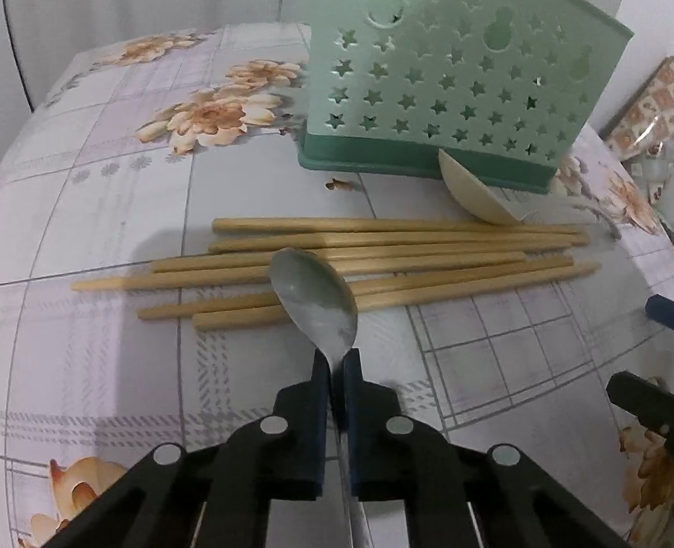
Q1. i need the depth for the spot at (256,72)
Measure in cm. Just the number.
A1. 27.2

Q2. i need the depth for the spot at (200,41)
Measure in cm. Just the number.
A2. 32.2

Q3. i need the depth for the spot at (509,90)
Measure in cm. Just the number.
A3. 15.2

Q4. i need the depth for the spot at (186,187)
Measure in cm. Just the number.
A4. 17.7

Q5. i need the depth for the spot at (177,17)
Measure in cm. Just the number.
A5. 76.7

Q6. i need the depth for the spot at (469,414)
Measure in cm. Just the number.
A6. 12.4

